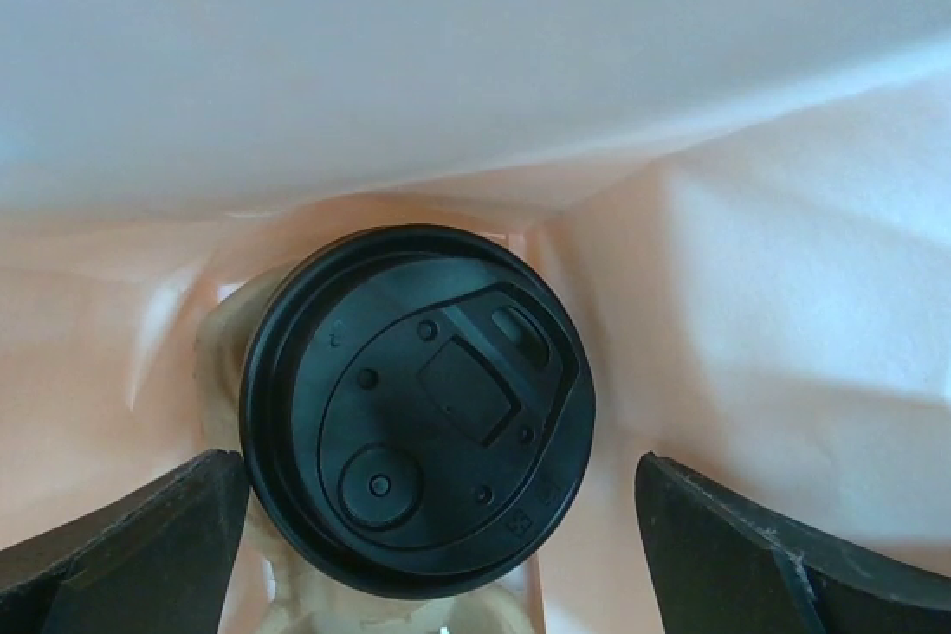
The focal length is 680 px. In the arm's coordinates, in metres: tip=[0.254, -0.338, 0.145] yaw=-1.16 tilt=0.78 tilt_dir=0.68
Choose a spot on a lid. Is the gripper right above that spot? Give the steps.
Lid: pixel (416, 407)
Spot straight below the gripper: (441, 466)
Gap right in the picture ≈ -0.006 m
Gap up in the picture ≈ 0.014 m
Picture right, in the arm's axes = (cos(yaw), sin(yaw)) = (cos(-1.16), sin(-1.16)) = (0.399, -0.917)
Picture up, in the arm's axes = (-sin(yaw), cos(yaw)) = (0.917, 0.399)
Move = gap right * picture right + gap up * picture up = -0.006 * (0.399, -0.917) + 0.014 * (0.917, 0.399) = (0.010, 0.011) m
New position = tip + move = (0.254, -0.338) + (0.010, 0.011) = (0.264, -0.327) m
Length of the move = sqrt(0.010^2 + 0.011^2) = 0.015 m
Lined up (within 0.02 m)? 0.015 < 0.02, so yes
